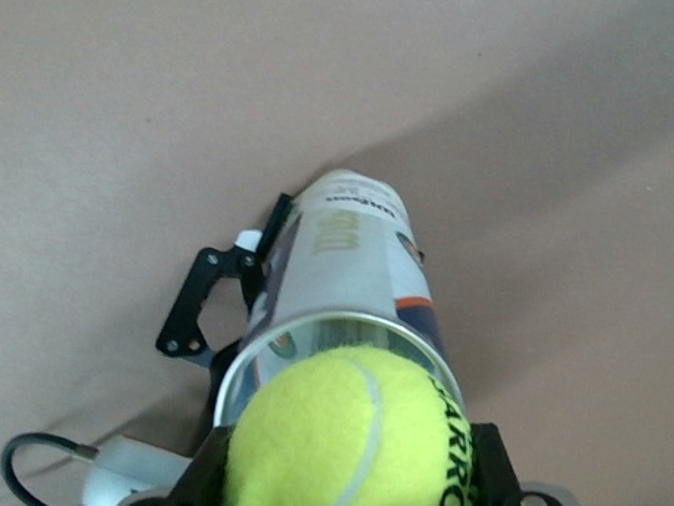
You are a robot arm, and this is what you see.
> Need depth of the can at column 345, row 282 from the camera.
19.1 centimeters
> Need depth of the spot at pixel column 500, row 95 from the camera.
33.6 centimeters
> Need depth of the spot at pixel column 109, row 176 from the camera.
36.3 centimeters
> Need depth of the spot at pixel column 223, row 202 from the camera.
36.6 centimeters
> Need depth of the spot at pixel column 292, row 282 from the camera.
20.4 centimeters
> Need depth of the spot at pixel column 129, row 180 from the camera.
36.4 centimeters
